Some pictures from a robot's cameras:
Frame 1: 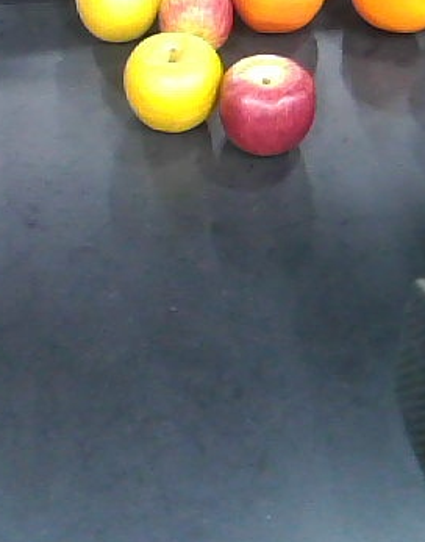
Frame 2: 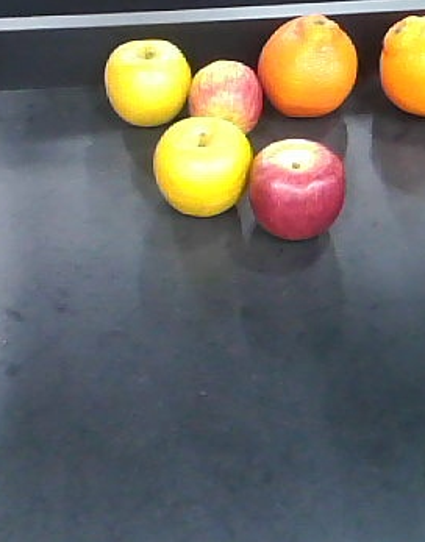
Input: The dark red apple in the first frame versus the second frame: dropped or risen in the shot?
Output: risen
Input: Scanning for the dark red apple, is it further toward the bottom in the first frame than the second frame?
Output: no
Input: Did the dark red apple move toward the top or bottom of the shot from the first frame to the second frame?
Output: bottom
